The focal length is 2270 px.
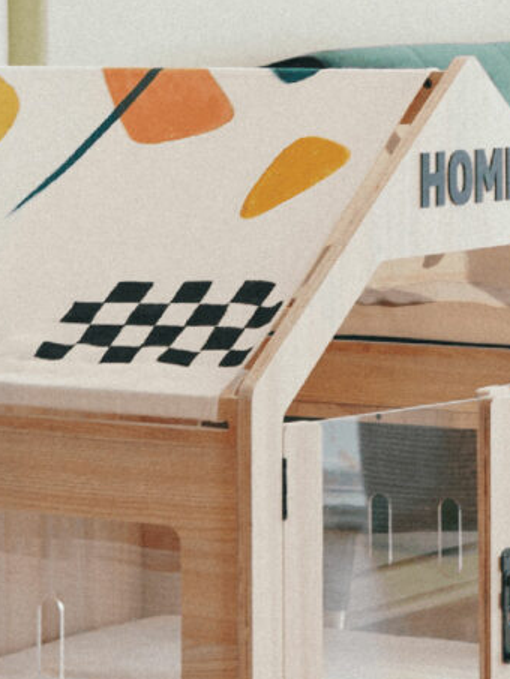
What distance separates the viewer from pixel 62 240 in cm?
245

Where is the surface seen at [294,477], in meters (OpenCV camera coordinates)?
(0.04, 0.13, 2.18)

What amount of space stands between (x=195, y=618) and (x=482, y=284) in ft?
2.20

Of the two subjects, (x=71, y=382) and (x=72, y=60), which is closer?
(x=71, y=382)

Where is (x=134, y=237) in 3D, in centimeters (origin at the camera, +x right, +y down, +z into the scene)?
(-13, -11, 242)

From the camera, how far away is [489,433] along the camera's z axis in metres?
2.43

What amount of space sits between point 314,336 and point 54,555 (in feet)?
1.12

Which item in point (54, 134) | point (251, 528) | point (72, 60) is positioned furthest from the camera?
point (72, 60)

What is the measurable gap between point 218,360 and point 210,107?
1.24ft

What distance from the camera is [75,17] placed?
118 inches

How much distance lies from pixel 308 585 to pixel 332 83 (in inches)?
22.3

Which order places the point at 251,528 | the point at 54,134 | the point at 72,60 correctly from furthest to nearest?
the point at 72,60
the point at 54,134
the point at 251,528

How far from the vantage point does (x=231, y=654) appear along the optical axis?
2.15 meters

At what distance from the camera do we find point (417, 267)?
257 cm

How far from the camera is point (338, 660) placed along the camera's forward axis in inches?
89.2

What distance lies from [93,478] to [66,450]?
0.04 meters

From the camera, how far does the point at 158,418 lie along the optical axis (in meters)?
2.20

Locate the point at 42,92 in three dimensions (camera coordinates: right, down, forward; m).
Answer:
(-0.24, -0.28, 2.57)

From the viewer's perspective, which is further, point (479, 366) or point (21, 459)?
point (479, 366)

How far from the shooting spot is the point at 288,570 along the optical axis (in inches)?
85.7

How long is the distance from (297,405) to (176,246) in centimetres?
34

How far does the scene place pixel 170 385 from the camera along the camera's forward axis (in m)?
2.19

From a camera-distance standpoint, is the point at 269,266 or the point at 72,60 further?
the point at 72,60
